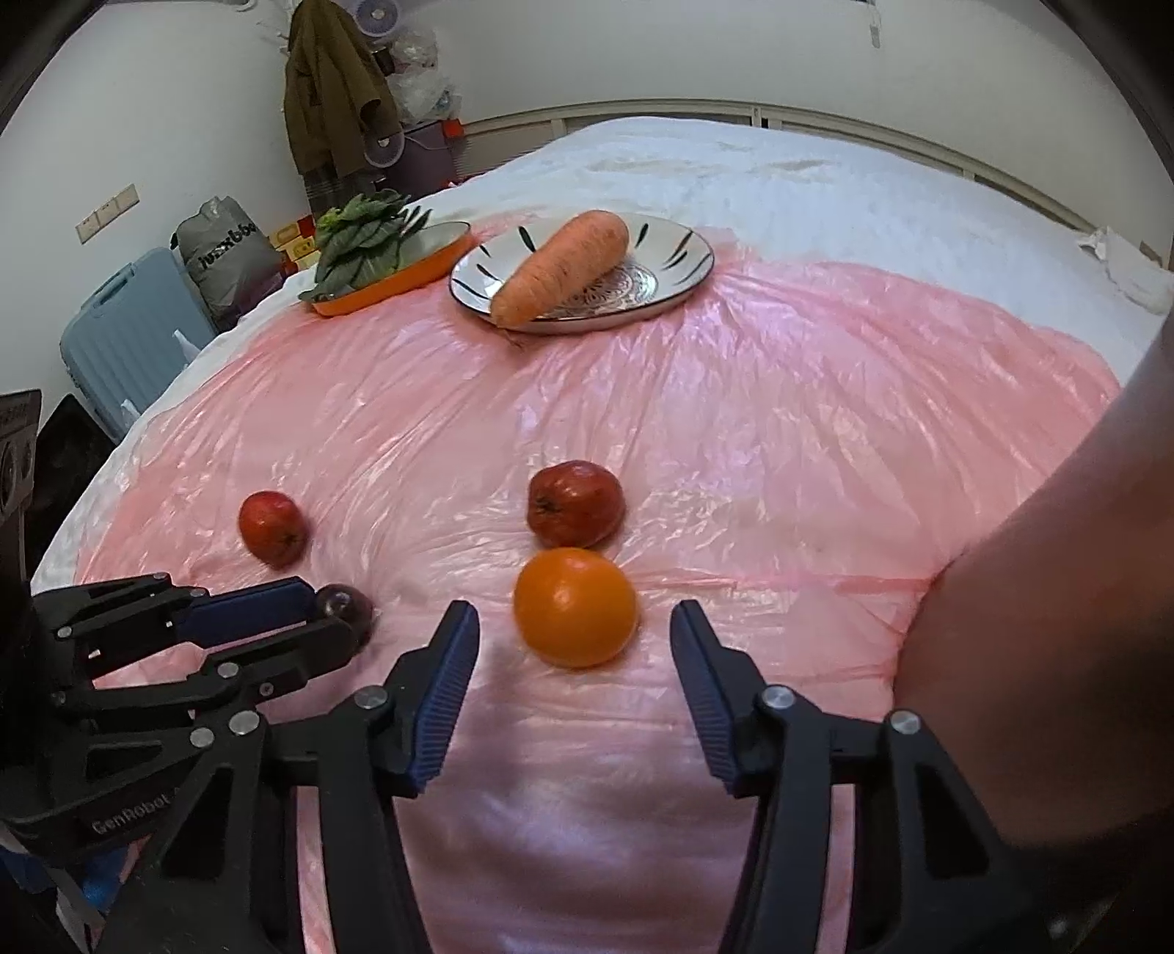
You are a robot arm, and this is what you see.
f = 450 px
Prompt: The smooth round orange is how far from the camera?
1: 123 millimetres
2: 74 millimetres
Response: 1

Prompt: Jaw opening for the smooth round orange?
1: 77 millimetres
2: 37 millimetres
Response: 2

